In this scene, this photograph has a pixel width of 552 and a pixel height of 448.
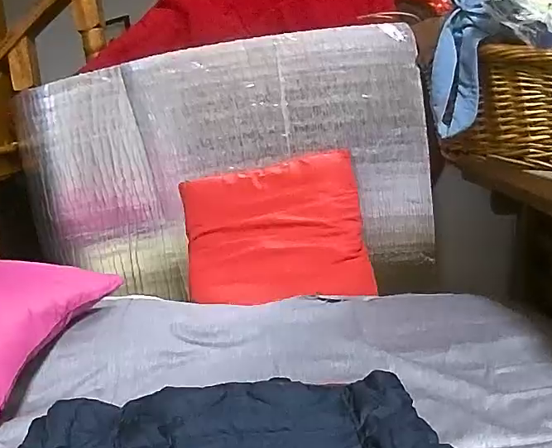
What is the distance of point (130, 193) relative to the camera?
1236mm

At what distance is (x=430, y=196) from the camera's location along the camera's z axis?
1.195m

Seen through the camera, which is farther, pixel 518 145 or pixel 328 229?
pixel 328 229

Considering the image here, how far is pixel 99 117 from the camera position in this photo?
118.8 cm

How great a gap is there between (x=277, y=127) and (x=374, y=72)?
0.865 ft

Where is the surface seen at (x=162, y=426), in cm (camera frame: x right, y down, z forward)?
(-11.9, 21.0, 49.2)

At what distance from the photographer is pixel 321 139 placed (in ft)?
3.932

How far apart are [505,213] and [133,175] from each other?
932mm

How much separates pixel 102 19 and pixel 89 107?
0.259 m

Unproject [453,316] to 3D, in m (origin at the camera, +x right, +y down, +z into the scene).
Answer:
(0.308, 0.150, 0.829)

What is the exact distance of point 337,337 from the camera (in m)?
0.798

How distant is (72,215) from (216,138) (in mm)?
417

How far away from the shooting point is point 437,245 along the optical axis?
1.231m

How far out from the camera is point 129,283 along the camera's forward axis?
128.4 centimetres

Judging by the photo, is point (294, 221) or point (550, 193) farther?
point (294, 221)

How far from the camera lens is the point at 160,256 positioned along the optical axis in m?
1.273

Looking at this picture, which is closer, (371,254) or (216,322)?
(216,322)

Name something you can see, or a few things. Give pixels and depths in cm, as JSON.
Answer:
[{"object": "grey cloth", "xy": [529, 418], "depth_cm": 51.5}, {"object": "orange cushion", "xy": [276, 228], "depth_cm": 110.1}, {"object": "wicker basket", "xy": [545, 104], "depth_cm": 74.4}]
